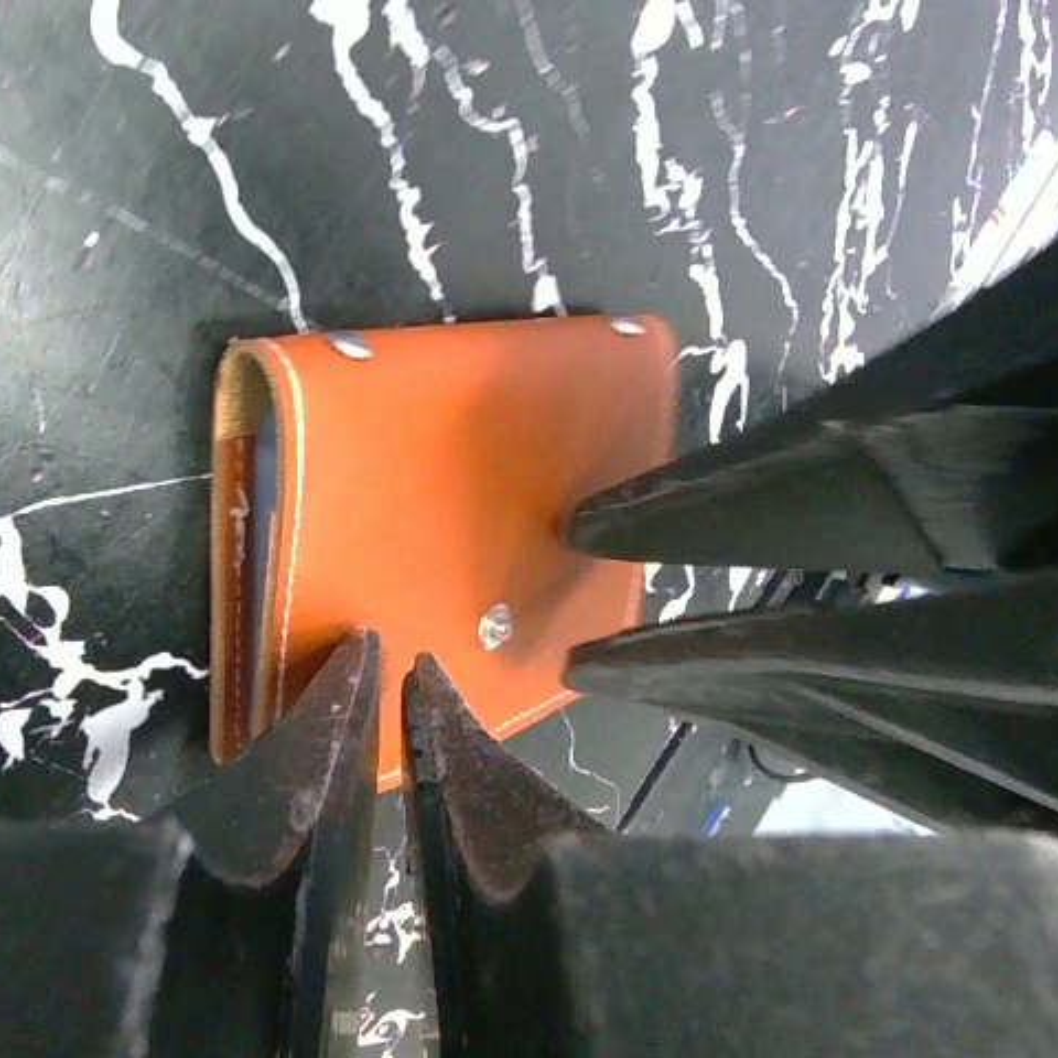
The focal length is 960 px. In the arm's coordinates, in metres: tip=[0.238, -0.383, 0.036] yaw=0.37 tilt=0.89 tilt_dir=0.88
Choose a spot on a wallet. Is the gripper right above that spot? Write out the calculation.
Wallet: at (419, 441)
Where the gripper would land: (297, 604)
Offset right in the image ≈ 0.014 m
Offset up in the image ≈ 0.029 m
Image right, in the arm's axes = (cos(yaw), sin(yaw)) = (cos(0.37), sin(0.37)) = (0.932, 0.362)
Image up, in the arm's axes = (-sin(yaw), cos(yaw)) = (-0.362, 0.932)
Move = offset right × image right + offset up × image up = 0.014 × (0.932, 0.362) + 0.029 × (-0.362, 0.932) = (0.003, 0.032) m
Goal = tip + move = (0.238, -0.383) + (0.003, 0.032) = (0.241, -0.351) m
Length of the move = √(0.003² + 0.032²) = 0.032 m
Lined up (within 0.02 m)? 0.032 ≥ 0.02, so no
